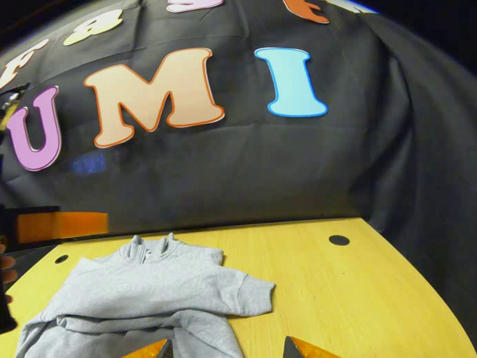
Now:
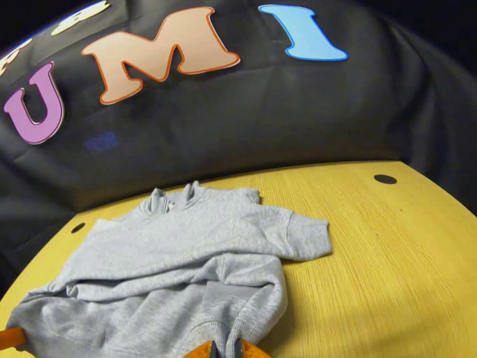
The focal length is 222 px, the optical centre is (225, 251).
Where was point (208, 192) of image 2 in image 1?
[180, 246]
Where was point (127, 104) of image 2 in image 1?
[118, 149]
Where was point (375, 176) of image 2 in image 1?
[331, 236]
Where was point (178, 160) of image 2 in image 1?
[157, 209]
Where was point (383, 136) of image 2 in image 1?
[348, 194]
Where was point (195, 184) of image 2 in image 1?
[170, 237]
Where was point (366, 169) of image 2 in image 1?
[324, 229]
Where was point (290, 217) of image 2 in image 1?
[244, 279]
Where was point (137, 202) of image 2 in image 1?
[117, 245]
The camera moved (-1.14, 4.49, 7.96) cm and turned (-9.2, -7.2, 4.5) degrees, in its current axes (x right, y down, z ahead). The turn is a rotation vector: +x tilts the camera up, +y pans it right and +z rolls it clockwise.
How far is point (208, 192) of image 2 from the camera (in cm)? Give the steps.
In image 1: (180, 246)
Lens distortion: too large to triangulate
Depth ~ 43.1 cm
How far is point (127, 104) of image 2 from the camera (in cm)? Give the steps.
In image 1: (118, 149)
Lens distortion: too large to triangulate
Depth ~ 40.9 cm
